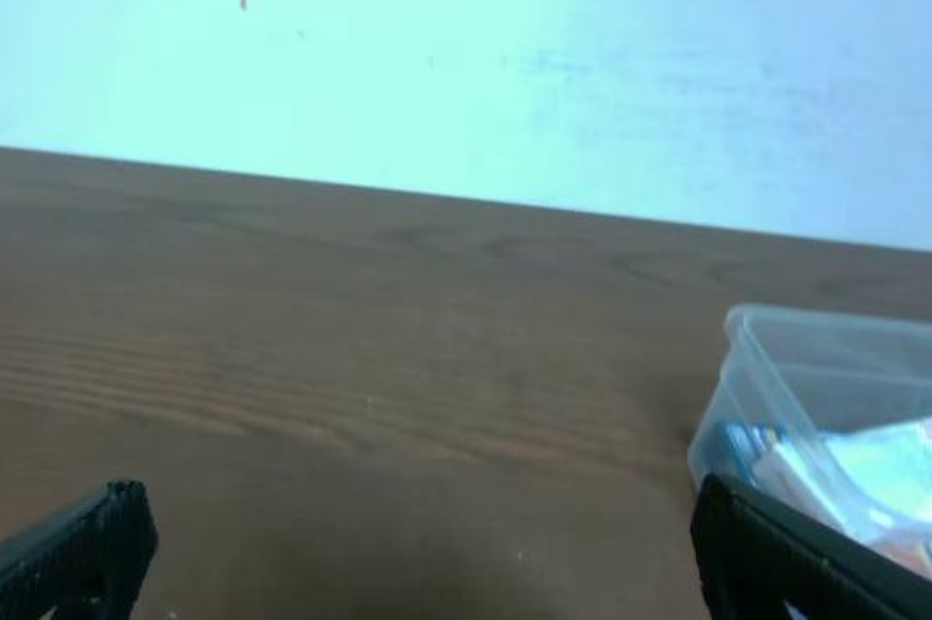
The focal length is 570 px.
Prompt: From where this photo was taken, how far away is the container @ (x=830, y=374)? Answer in a sentence.
Response: From the lens, the container @ (x=830, y=374) is about 0.322 metres away.

Prompt: Does reaching the container @ (x=830, y=374) mean moving the hand left or right? Answer in a sentence.
Response: Compared with the jaws, the container @ (x=830, y=374) is off to the right.

